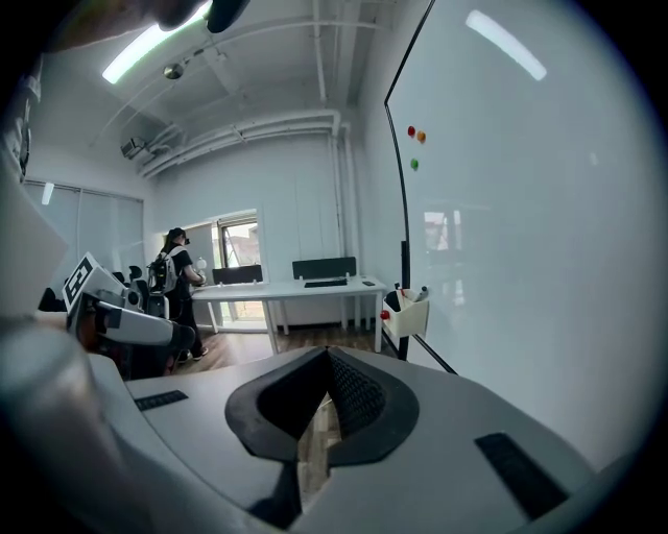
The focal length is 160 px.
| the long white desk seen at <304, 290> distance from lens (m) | 1.51 |
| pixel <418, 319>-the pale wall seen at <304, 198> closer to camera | pixel <418, 319> |
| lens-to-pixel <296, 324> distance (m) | 2.14 |
